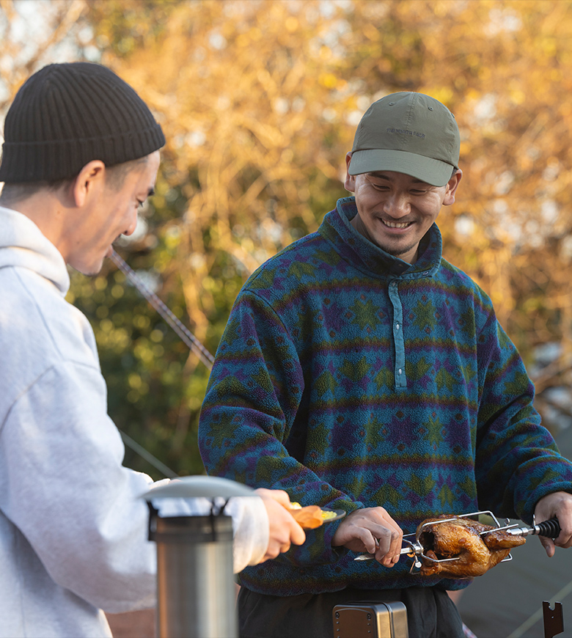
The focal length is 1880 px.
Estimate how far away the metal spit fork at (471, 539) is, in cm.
280.8
